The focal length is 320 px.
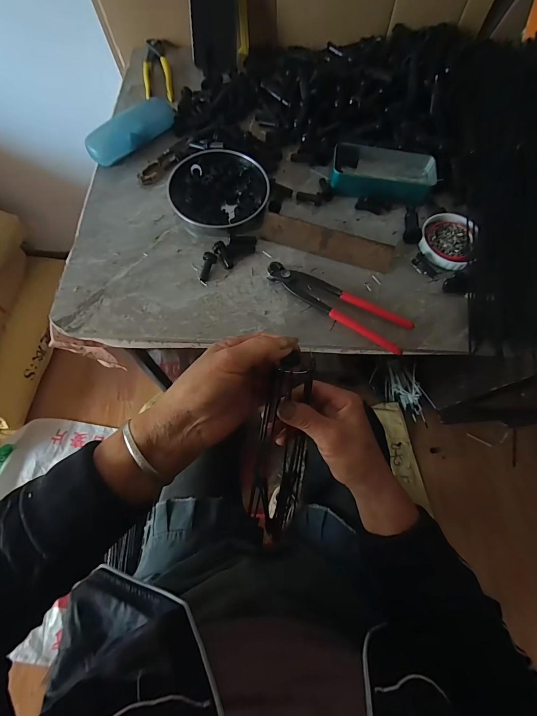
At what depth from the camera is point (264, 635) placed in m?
0.297

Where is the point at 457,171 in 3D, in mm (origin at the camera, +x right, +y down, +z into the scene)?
(295, -291, 504)

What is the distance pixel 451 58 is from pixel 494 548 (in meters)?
1.339

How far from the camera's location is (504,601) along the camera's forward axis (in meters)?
1.051

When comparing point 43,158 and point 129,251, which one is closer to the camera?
point 129,251

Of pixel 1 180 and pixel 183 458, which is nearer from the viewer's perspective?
pixel 183 458

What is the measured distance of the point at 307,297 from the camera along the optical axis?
1.398 feet

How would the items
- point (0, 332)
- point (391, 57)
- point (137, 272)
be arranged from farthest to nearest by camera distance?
point (0, 332)
point (391, 57)
point (137, 272)

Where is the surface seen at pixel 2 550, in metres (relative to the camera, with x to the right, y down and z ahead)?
(-0.170, 0.123, 0.207)

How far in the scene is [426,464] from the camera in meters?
1.169

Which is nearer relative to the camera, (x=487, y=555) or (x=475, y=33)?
(x=475, y=33)

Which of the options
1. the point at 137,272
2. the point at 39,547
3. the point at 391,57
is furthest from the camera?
the point at 391,57

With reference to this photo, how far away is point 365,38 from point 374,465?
76.0 centimetres

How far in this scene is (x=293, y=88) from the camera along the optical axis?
1.857ft

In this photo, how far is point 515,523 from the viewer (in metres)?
1.070

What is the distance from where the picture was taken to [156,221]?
0.466 meters

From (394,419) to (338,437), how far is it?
965 millimetres

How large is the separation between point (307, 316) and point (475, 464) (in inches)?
41.53

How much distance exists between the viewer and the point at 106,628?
33.3cm

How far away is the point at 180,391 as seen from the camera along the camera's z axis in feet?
0.800

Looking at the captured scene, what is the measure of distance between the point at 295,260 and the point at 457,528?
1.166 m

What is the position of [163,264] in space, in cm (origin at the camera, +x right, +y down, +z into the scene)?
(-14.2, -12.7, 43.8)

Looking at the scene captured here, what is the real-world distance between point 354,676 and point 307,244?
1.472ft
